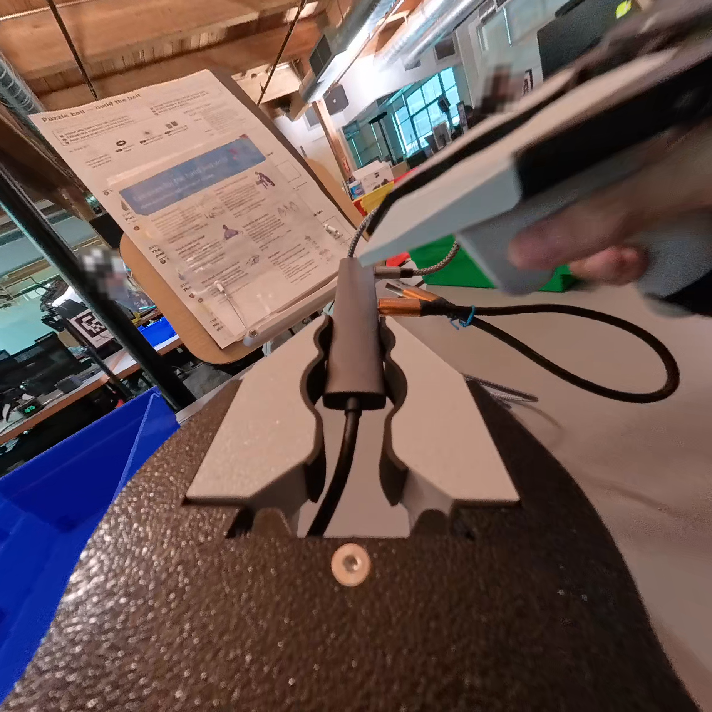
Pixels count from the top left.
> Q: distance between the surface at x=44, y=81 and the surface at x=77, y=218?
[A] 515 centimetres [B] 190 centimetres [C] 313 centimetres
[B]
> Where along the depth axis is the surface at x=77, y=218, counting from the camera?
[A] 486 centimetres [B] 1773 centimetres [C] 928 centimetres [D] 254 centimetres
[A]
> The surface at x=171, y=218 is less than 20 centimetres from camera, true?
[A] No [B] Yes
[A]
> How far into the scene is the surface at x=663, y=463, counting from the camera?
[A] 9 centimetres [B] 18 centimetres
[B]
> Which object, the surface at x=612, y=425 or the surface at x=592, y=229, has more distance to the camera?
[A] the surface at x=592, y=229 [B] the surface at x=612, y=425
[B]
